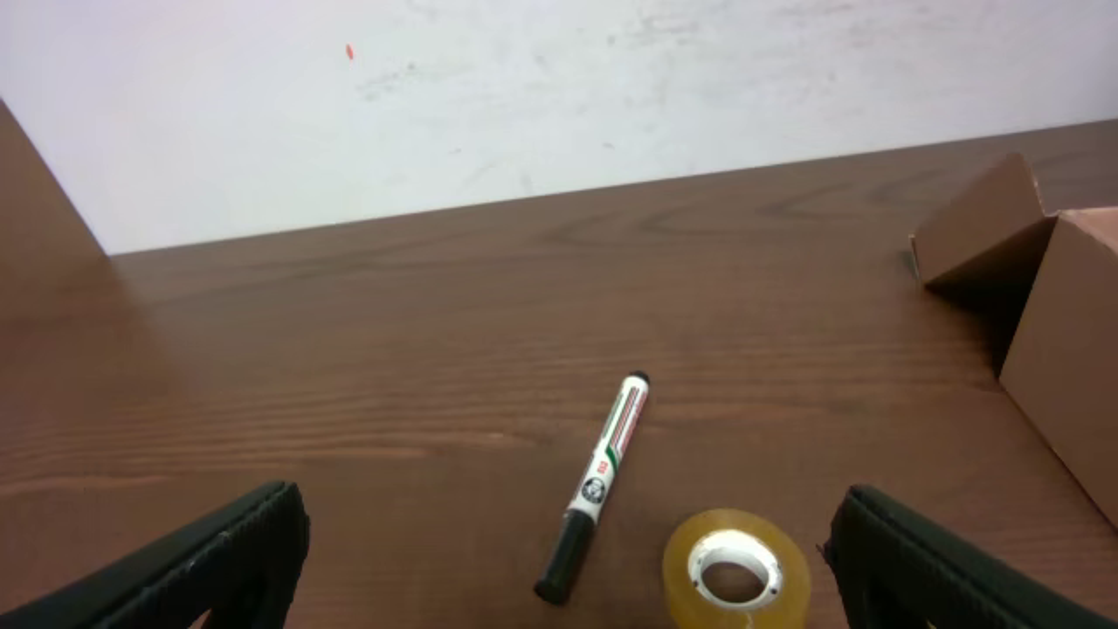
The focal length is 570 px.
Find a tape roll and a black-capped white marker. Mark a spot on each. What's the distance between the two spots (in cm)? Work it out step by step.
Tape roll: pixel (724, 535), depth ≈ 23.2 cm
Black-capped white marker: pixel (584, 509), depth ≈ 26.0 cm
Difference across the image ≈ 5.6 cm
Depth difference = 26.0 − 23.2 = 2.8 cm
Straight-line distance = √(difference across the image² + depth difference²) = √(5.6² + 2.8²) = 6.3 cm
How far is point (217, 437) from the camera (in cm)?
36.1
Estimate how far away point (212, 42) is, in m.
0.524
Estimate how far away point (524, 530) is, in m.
0.271
